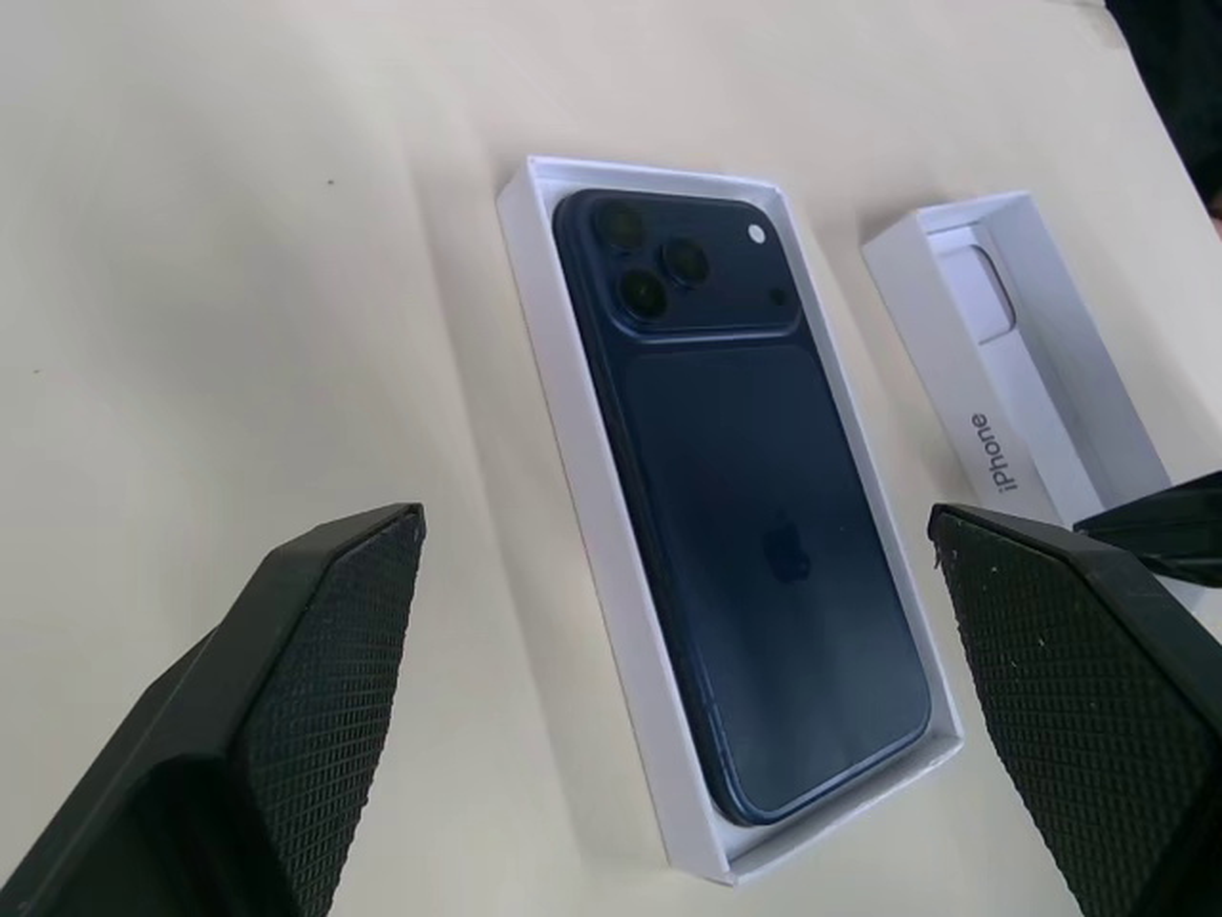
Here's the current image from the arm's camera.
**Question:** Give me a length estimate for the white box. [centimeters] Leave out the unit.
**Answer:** 17.0

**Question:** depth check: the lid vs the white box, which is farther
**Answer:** lid

